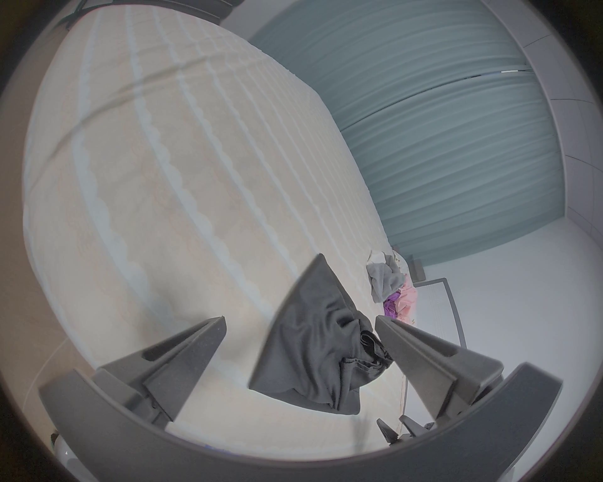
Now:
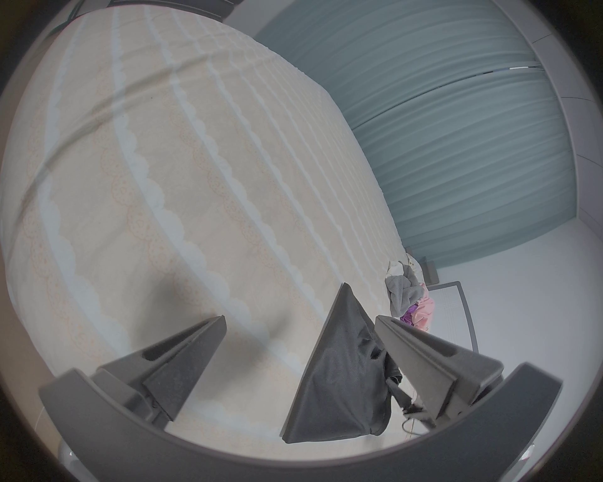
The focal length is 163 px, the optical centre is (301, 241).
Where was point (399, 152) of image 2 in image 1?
[387, 152]
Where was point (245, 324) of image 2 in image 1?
[222, 261]
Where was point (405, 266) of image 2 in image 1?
[387, 256]
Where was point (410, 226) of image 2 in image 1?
[397, 224]
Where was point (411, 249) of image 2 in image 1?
[398, 247]
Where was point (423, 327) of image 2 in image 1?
[407, 315]
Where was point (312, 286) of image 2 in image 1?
[286, 247]
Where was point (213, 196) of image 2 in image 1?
[206, 162]
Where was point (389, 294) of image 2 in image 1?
[370, 279]
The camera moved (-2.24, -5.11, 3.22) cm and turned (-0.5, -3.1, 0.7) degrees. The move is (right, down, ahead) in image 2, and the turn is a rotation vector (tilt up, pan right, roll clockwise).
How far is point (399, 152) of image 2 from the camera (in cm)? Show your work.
Same point in image 1: (387, 152)
Lens distortion: too large to triangulate
Depth by eye ~ 116.9 cm
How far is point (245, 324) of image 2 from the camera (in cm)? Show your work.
Same point in image 1: (222, 261)
Lens distortion: too large to triangulate
Depth by eye ~ 12.6 cm
